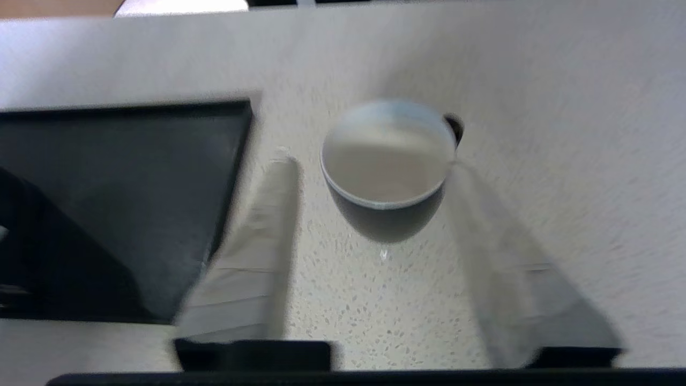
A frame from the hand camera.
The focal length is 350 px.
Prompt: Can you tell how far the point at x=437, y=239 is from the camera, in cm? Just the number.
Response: 29.6

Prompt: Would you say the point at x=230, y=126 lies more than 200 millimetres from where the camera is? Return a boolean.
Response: true

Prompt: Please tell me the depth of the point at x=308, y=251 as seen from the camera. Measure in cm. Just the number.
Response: 30.6

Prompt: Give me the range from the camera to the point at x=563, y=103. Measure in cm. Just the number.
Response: 35.5

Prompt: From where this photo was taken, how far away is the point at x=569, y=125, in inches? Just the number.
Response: 13.4

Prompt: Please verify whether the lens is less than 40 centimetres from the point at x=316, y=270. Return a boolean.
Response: true

